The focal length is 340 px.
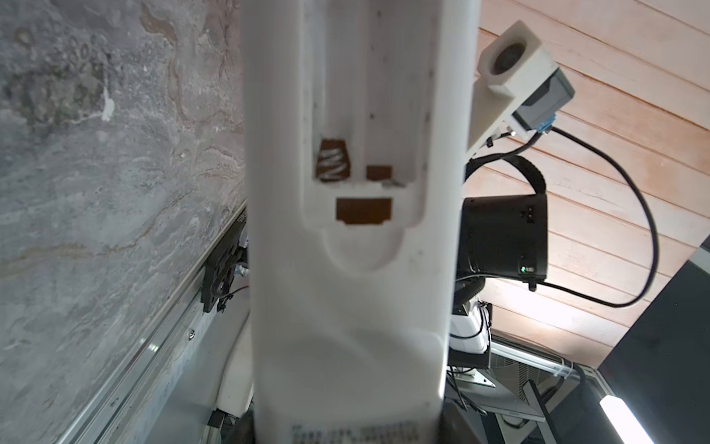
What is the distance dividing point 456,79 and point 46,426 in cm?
20.3

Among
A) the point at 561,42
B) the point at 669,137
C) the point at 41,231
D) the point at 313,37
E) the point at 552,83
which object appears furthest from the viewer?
the point at 669,137

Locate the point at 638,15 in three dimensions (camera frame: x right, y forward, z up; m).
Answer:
(0.482, 0.600, 0.327)

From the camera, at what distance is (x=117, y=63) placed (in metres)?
0.121

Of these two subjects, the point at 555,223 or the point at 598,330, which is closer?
the point at 555,223

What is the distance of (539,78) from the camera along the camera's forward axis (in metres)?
0.198

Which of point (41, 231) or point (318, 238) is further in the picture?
point (41, 231)

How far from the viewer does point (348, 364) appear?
0.241 ft

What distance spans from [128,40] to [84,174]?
0.048 m

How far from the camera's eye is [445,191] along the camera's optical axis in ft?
0.234

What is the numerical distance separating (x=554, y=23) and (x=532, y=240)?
54.3 cm

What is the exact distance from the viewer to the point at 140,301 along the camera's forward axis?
200 millimetres

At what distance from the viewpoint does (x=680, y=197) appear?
737 mm

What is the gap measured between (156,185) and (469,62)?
16.8 cm

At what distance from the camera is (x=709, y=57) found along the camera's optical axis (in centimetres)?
62.3

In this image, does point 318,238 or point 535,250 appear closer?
point 318,238

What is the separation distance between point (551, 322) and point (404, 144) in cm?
98.8

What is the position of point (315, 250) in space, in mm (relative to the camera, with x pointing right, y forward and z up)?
(-8, 68, -5)

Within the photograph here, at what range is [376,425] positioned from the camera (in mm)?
77

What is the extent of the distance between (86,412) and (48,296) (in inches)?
3.71

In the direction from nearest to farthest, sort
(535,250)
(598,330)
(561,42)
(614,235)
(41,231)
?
(41,231), (535,250), (561,42), (614,235), (598,330)

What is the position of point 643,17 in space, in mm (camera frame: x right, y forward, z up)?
(492, 600, 325)

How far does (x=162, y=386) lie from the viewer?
0.290 m
